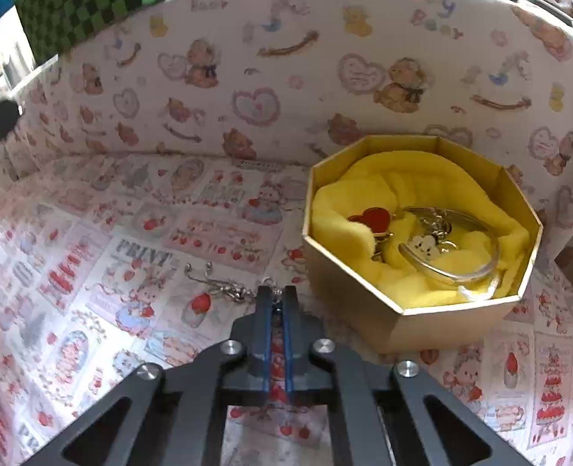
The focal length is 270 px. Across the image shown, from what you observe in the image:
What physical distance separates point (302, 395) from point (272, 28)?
6.79 inches

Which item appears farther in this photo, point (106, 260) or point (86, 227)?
point (86, 227)

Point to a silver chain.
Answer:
[218,281]

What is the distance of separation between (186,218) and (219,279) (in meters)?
0.058

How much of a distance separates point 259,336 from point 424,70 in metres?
0.152

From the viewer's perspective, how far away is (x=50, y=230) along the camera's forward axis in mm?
180

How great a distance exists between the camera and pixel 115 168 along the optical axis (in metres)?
0.228

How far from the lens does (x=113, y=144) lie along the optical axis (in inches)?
9.45

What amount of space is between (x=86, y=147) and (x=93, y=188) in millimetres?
96

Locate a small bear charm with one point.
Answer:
(425, 248)

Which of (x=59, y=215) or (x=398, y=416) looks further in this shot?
(x=59, y=215)

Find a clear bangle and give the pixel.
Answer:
[471,270]

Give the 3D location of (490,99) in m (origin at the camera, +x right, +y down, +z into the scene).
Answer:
(0.117, -0.074, 0.105)

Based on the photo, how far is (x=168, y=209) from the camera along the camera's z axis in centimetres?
18.3

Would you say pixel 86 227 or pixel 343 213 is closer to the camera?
pixel 343 213

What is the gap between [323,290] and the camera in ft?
0.394

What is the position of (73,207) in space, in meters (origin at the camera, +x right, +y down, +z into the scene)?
(-0.203, -0.022, 0.197)

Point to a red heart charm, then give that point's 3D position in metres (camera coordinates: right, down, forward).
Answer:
(372, 218), at (0.042, -0.007, 0.128)

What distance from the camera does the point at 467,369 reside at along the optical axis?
9.3 cm

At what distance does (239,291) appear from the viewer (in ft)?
0.452

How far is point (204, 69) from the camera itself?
0.499 ft
